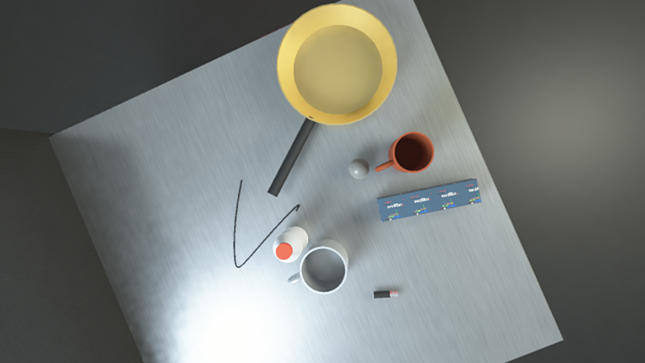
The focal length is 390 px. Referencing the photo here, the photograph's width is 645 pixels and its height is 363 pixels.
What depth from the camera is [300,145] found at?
76.9 centimetres

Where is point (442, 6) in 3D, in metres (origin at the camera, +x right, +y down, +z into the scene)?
(0.432, -0.629, 1.374)

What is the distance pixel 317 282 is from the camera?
2.614 ft

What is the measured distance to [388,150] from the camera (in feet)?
2.62

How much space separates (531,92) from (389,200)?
0.92m

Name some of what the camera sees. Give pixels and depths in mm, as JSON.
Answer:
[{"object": "box", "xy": [429, 200], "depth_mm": 758}, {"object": "mug", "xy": [322, 267], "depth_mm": 822}, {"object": "battery", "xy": [385, 294], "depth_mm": 801}]

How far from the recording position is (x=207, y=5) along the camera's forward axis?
57.45 inches

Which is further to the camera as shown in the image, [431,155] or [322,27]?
[322,27]

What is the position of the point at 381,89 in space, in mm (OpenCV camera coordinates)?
(120, -186, 783)

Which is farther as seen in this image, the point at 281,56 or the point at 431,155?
the point at 281,56

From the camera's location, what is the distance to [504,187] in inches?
54.06

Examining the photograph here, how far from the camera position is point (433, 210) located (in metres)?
0.76

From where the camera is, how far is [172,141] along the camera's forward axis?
2.787 ft

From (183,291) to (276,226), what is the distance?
0.818ft

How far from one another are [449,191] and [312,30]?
430 millimetres

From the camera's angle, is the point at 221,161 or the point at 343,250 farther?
the point at 221,161

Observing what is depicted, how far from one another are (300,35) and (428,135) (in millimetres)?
334

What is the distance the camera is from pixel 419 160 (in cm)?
79.4
